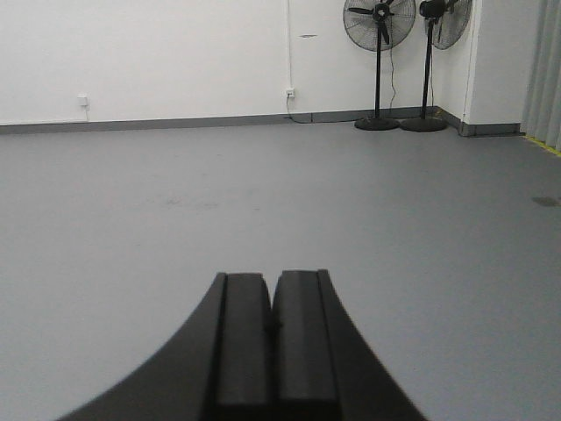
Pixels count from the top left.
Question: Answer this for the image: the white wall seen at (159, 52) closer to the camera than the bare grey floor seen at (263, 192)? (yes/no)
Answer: no

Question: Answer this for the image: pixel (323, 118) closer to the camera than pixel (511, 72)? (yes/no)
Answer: no

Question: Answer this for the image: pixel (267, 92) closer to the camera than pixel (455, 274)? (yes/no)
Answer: no

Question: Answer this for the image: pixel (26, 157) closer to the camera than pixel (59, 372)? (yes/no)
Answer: no

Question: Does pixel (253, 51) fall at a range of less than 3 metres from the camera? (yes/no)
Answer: no

